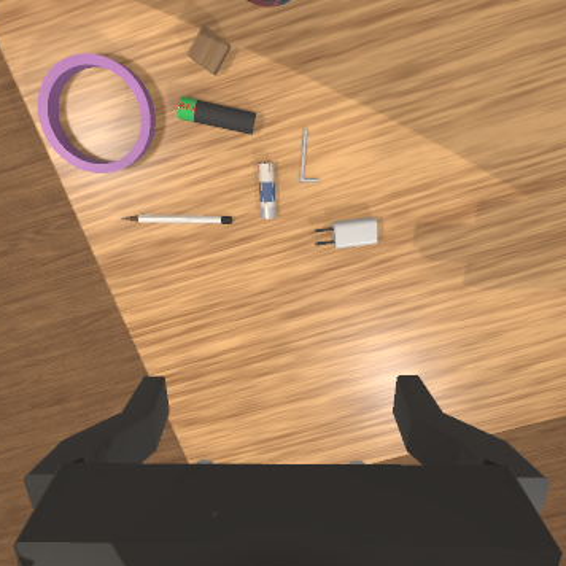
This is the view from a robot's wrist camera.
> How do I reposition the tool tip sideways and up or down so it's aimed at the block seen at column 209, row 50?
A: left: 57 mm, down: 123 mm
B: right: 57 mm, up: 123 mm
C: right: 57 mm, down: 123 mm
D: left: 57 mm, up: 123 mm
D
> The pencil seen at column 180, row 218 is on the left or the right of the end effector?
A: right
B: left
B
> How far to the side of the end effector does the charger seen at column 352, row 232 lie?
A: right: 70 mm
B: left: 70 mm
A
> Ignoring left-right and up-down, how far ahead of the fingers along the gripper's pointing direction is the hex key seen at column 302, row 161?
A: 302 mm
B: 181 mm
A
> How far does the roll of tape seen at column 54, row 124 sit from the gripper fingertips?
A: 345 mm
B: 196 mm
A
